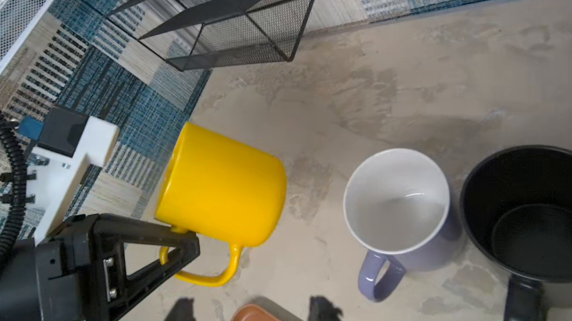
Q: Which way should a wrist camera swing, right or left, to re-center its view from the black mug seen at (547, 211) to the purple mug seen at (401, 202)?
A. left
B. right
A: A
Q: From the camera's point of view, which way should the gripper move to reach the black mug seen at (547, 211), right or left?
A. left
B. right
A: B
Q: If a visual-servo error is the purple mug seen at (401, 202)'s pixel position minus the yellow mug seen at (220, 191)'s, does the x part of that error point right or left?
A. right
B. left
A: A
